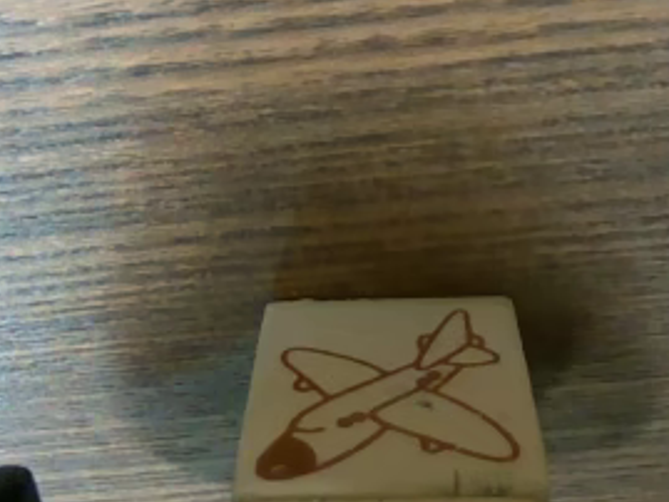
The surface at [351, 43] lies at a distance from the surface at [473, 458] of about 4 cm.
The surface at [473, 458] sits 8 cm from the camera.
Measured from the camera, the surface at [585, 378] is 11 cm away.
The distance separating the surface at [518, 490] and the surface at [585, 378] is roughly 4 cm.
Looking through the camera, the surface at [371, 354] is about 9 cm away.
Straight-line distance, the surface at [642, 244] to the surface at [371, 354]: 4 cm.
